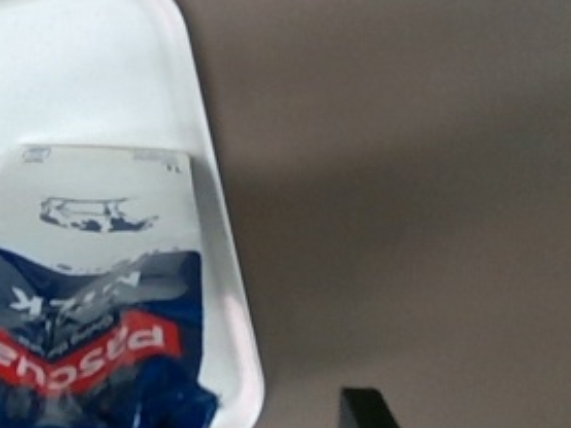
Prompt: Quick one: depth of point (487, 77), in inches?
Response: approx. 13.4 inches

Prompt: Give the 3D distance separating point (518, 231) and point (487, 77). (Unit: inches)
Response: approx. 2.8 inches

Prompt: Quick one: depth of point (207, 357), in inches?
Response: approx. 13.9 inches

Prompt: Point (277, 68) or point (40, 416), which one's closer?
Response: point (40, 416)

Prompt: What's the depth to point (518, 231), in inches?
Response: approx. 14.4 inches

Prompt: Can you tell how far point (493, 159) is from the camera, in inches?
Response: approx. 13.9 inches

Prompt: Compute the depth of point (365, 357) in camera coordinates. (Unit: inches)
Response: approx. 14.7 inches

